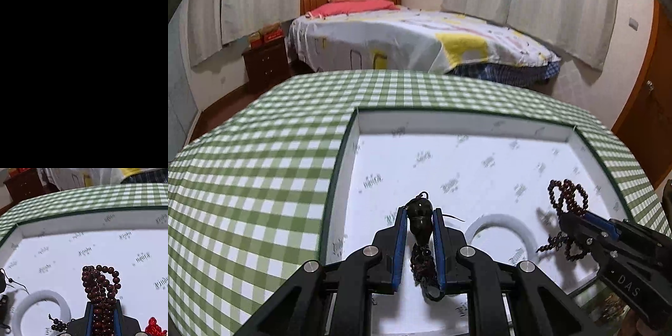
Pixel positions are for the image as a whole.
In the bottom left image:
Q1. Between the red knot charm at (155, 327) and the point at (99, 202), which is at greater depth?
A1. point at (99, 202)

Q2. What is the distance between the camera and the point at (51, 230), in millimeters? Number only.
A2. 271

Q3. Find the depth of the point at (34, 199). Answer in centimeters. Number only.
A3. 55

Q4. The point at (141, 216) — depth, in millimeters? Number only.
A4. 206

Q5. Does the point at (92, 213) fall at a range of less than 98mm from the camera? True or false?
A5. false

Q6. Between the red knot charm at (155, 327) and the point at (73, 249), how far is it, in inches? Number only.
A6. 6

